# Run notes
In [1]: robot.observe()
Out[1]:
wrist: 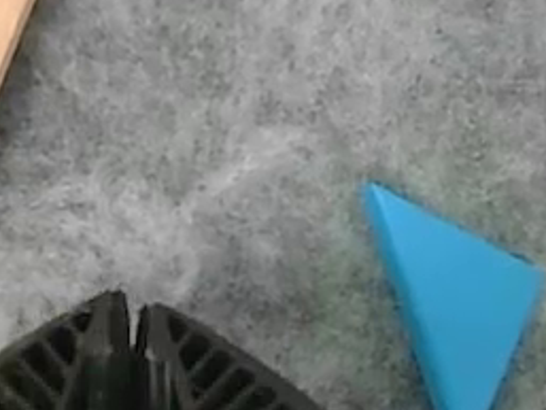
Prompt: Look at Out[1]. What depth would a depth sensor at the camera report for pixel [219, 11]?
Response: 16.5 cm

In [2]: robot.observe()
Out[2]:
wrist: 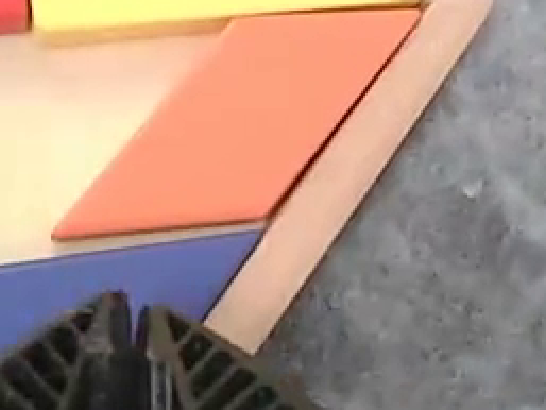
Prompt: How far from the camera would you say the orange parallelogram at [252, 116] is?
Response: 16.1 cm

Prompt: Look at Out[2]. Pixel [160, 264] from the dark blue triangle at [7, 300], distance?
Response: 2.5 cm

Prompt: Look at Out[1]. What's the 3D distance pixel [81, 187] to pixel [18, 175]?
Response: 1.1 cm

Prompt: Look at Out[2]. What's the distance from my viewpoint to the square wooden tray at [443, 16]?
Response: 17.5 cm

